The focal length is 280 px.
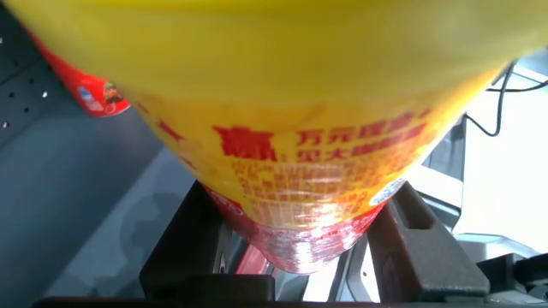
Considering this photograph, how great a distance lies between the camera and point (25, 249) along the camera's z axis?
251 mm

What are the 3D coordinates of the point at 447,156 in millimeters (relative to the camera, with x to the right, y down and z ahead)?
(306, -3, 492)

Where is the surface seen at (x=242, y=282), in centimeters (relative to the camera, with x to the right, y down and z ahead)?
(-0.7, 2.8, 6.3)

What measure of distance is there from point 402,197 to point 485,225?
457mm

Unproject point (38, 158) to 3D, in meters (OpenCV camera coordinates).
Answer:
(-0.250, 0.001, 0.301)

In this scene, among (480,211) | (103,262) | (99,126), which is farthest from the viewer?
(480,211)

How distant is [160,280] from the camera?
0.218ft

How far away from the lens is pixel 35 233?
0.259 meters

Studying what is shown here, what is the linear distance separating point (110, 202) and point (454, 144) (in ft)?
1.781

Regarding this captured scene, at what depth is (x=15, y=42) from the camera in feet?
0.918

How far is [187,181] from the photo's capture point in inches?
12.15

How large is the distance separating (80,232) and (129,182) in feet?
0.208

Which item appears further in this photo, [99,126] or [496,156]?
[496,156]

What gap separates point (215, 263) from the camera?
73 millimetres

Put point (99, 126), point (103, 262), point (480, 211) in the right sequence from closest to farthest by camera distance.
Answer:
point (103, 262)
point (99, 126)
point (480, 211)

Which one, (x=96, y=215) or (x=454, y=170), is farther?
(x=454, y=170)

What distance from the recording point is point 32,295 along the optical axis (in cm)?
23.3

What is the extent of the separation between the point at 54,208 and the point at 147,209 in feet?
0.287

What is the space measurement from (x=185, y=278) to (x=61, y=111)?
37.0cm

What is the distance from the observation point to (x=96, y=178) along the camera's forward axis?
29.8 centimetres

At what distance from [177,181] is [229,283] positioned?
262 millimetres

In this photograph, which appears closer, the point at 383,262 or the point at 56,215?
the point at 383,262

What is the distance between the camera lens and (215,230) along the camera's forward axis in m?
0.079
